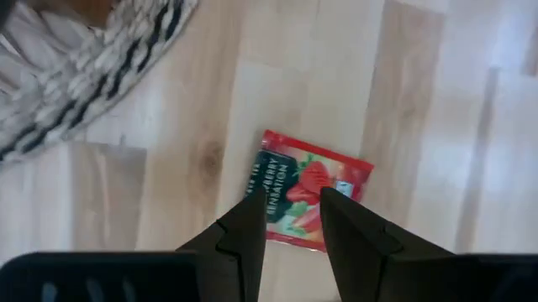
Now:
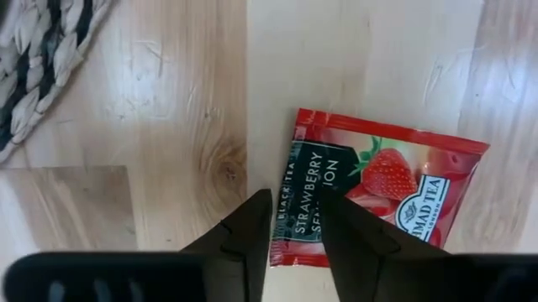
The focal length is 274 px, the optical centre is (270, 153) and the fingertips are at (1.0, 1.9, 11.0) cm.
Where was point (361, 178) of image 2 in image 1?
[299, 178]
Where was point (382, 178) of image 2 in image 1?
[312, 179]
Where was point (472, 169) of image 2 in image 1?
[365, 179]
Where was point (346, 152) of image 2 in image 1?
[291, 160]
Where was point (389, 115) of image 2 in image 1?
[317, 140]
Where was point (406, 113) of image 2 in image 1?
[327, 141]
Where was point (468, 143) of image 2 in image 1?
[363, 162]
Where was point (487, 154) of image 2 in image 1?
[375, 171]
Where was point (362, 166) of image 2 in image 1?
[301, 170]
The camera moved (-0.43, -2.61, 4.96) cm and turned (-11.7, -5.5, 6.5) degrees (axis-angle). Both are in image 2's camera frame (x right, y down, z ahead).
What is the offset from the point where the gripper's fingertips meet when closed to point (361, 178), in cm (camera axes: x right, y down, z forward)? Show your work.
Same point in image 1: (299, 178)
Lens distortion: small
Corrected for the turn = (299, 178) rotated by (11.7, 5.5, -6.5) degrees = (326, 117)
Parallax in y = 117 - 178 = -61 px
Pixels from centre = 117 - 153 = -36 px
Depth = (focal length · move down - pixels from centre · move ahead) / parallax = (274 · (-2.61) - (-36) · 4.96) / (-61) = (-715.14 - (-178.56)) / (-61) = -536.58 / (-61) = 8.8 cm
Right of the camera = (x - centre x) · depth / focal length = (361 - 270) · 8.8 / 274 = 2.9 cm
Down from the camera = (y - centre y) · depth / focal length = (178 - 153) · 8.8 / 274 = 0.8 cm
Offset = (right, down, depth) - fingertips = (2.9, 0.8, 8.8) - (1.0, 1.9, 11.0) = (1.9, -1.1, -2.2) cm
Would the fingertips close on that exact spot? maybe
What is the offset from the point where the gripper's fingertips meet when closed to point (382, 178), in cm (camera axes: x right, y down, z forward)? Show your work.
Same point in image 1: (312, 179)
Lens distortion: small
Corrected for the turn = (312, 179) rotated by (11.7, 5.5, -6.5) degrees = (339, 116)
Parallax in y = 116 - 178 = -62 px
Pixels from centre = 116 - 153 = -37 px
Depth = (focal length · move down - pixels from centre · move ahead) / parallax = (274 · (-2.61) - (-37) · 4.96) / (-62) = (-715.14 - (-183.52)) / (-62) = -531.62 / (-62) = 8.6 cm
Right of the camera = (x - centre x) · depth / focal length = (382 - 270) · 8.6 / 274 = 3.5 cm
Down from the camera = (y - centre y) · depth / focal length = (178 - 153) · 8.6 / 274 = 0.8 cm
Offset = (right, down, depth) - fingertips = (3.5, 0.8, 8.6) - (1.0, 1.9, 11.0) = (2.5, -1.1, -2.4) cm
Would the fingertips close on that exact spot? no
